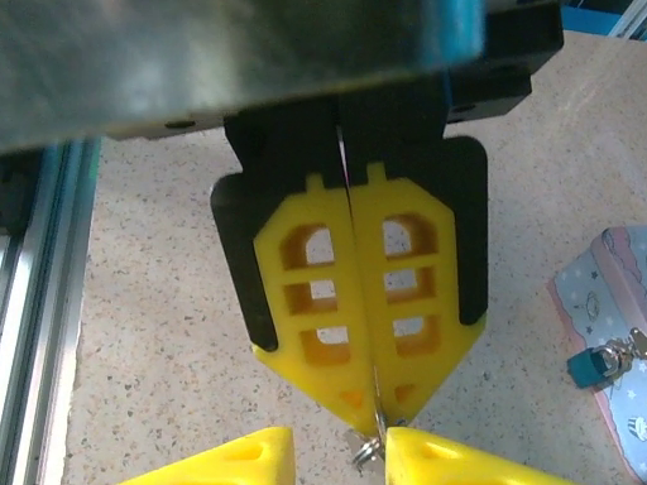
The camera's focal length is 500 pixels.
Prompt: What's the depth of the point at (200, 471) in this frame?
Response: It's about 71 millimeters away.

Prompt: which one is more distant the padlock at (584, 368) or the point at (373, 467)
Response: The padlock at (584, 368) is more distant.

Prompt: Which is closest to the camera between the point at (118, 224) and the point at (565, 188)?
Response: The point at (118, 224), I think.

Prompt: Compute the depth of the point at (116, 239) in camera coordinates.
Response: I'd estimate 358 millimeters.

